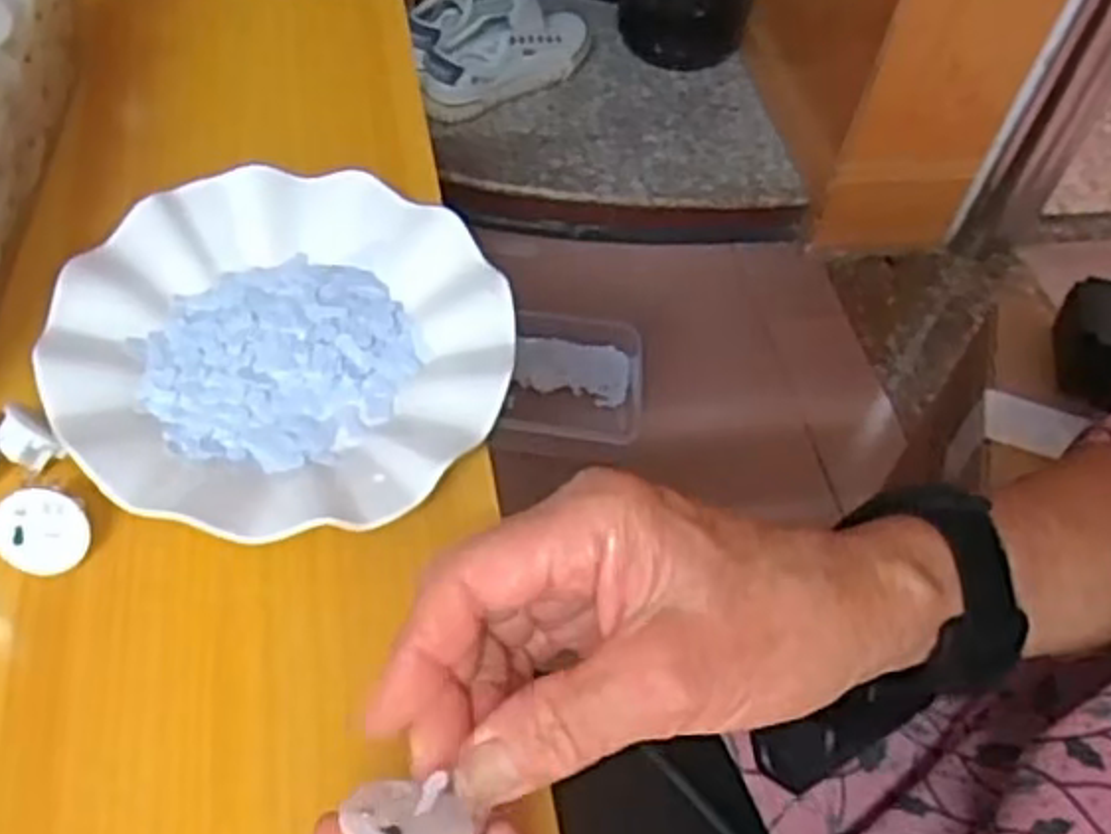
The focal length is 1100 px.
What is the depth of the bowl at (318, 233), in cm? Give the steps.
Edges: (32, 354), (513, 354)
Real span: about 19.8 cm
Span in the image = 513 - 32 = 481 px
Depth = focal length * real span / span in the image = 1100 * 19.8 / 481 = 45.3 cm
